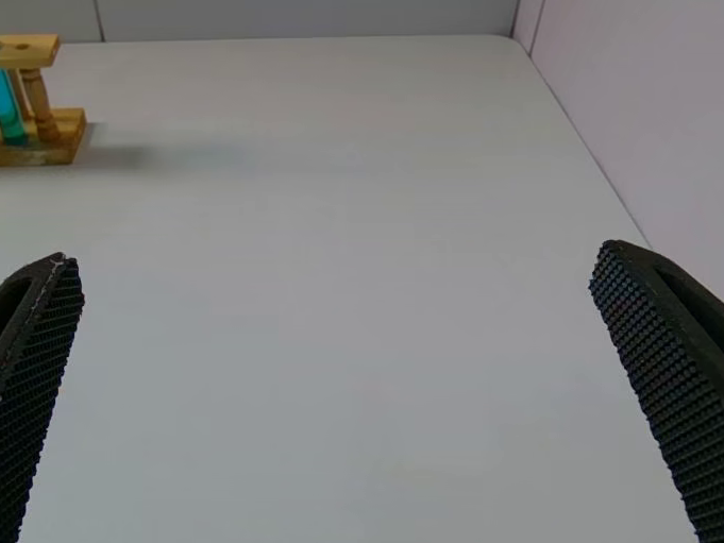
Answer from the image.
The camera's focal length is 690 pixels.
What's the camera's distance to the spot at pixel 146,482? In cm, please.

27.9

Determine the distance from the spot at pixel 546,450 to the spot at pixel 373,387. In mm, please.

87

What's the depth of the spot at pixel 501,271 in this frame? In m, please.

0.447

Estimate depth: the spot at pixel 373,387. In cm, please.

35.3

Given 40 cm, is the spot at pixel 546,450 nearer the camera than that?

Yes.

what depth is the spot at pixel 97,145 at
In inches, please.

21.3

